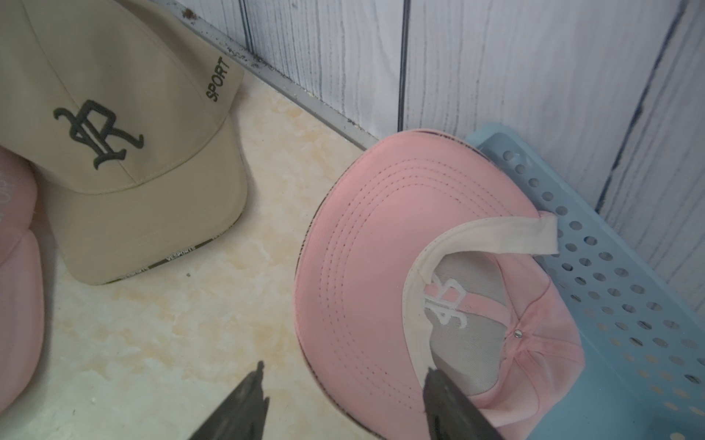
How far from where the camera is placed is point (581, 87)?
0.158 m

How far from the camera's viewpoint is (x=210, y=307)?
0.718ft

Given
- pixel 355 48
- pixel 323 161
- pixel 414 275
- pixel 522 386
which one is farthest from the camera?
pixel 323 161

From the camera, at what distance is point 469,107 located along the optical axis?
0.206 metres

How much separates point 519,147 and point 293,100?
24.6 centimetres

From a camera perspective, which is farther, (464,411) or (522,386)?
(522,386)

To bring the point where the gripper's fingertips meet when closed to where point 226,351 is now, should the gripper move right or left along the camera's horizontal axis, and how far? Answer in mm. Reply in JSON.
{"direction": "left", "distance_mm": 104}

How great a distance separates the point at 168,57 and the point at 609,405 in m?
0.478

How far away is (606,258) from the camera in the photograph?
18.6 cm

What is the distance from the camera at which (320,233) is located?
0.137m

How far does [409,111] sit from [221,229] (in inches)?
8.14

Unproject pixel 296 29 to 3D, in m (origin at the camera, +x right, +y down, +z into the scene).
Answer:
(-0.053, -0.197, 0.253)

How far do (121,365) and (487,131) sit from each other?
34.7 cm

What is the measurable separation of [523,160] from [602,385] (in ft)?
0.665

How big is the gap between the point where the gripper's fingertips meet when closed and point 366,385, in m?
0.045

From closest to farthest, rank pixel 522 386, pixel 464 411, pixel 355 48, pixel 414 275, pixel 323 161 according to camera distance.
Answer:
pixel 464 411
pixel 414 275
pixel 522 386
pixel 355 48
pixel 323 161

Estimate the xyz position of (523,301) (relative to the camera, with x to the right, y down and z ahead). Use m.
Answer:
(0.152, 0.054, 0.213)

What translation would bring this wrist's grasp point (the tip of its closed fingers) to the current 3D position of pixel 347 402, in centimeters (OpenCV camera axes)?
(-0.1, 2.7, 2.7)

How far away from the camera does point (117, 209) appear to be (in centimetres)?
21.9

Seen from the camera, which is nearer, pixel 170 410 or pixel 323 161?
pixel 170 410

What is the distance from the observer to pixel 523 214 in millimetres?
178

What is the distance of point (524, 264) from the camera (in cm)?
20.3

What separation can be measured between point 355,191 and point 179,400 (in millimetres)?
208

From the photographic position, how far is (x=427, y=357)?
15.9 cm

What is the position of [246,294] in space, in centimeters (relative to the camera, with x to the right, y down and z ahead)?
(-9.2, 5.1, 22.4)

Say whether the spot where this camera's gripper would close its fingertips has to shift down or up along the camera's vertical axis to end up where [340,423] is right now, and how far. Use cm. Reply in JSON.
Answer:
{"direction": "down", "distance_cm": 9.3}

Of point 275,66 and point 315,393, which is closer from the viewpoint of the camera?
point 315,393
